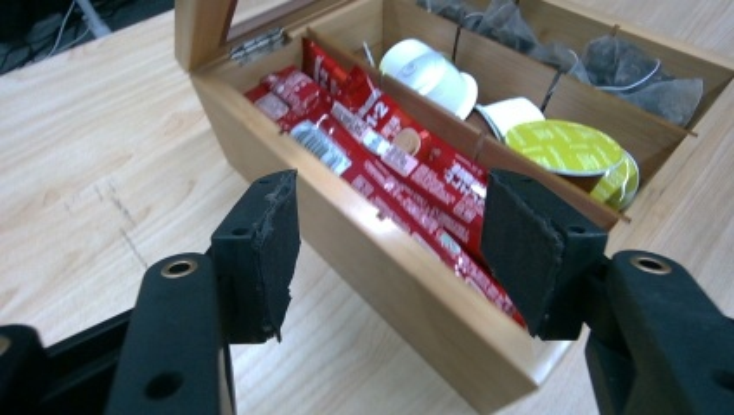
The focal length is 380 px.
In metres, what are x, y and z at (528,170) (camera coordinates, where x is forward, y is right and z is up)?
(0.170, 0.073, 0.017)

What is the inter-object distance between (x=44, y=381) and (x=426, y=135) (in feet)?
0.55

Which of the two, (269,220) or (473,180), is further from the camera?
(473,180)

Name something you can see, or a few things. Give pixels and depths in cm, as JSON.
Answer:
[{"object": "red packets", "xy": [407, 170], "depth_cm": 18.3}]

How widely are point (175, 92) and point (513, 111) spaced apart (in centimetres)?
27.6

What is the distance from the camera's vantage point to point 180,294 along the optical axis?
6.5cm

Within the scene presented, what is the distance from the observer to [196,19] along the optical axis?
18.1 cm

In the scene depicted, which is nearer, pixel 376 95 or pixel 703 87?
pixel 376 95

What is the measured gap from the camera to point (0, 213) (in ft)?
0.82

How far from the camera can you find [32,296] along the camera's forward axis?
0.703 ft

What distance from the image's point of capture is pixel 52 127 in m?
0.30

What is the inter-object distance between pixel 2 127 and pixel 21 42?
1.81 m

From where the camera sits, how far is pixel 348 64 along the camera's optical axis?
225 mm

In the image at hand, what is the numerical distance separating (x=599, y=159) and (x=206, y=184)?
9.28 inches

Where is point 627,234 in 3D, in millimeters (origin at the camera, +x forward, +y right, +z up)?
(146, 102, -10)

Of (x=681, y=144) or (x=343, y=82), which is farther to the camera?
(x=343, y=82)

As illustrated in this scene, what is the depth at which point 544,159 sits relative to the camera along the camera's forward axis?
0.17 metres

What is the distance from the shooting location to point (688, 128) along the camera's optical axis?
19.8 cm
